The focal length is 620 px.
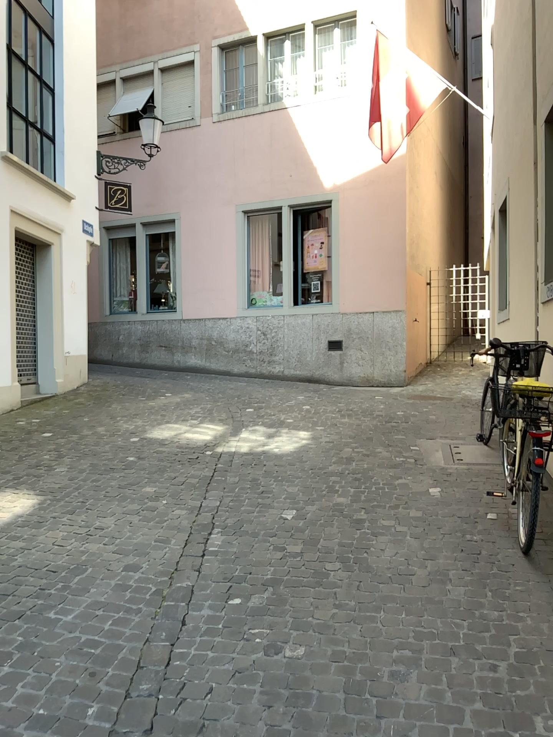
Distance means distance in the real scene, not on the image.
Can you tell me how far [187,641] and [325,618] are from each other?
61cm

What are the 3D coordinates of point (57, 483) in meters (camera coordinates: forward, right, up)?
(4.72, -1.68, -0.90)

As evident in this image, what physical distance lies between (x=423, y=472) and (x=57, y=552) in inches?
110

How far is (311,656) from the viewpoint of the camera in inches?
96.4

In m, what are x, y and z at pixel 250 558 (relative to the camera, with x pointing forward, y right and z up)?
(3.43, -0.15, -1.07)

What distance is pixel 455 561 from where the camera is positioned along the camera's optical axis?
328 centimetres

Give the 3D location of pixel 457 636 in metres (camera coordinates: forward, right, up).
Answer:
(2.55, 0.74, -1.12)

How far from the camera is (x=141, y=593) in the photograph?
304cm

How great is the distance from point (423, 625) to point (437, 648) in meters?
0.18

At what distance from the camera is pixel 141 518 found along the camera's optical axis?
406 cm

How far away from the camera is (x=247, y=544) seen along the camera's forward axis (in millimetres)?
3641

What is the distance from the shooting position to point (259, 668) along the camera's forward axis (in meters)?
2.39

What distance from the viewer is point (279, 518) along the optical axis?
4.05 meters

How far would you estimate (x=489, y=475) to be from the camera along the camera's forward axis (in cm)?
477

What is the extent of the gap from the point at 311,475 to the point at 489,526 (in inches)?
62.3

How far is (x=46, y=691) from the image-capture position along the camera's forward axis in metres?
2.29
